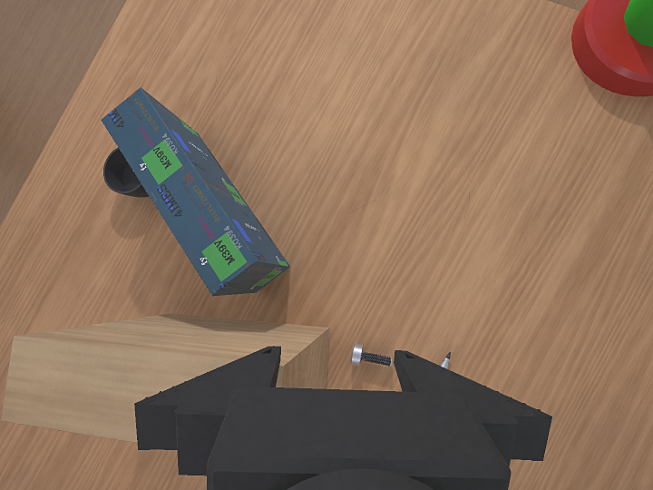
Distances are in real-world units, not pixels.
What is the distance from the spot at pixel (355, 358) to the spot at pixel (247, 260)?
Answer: 10.5 cm
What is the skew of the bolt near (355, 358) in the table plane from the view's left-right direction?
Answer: 10°
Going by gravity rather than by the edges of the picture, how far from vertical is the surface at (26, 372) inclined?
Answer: 90°
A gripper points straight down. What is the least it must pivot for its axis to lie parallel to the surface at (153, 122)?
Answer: 90°
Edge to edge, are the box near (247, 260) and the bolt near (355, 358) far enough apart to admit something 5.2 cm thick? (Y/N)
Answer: Y
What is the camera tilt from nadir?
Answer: 11°
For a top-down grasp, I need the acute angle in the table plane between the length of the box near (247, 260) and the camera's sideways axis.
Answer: 54°
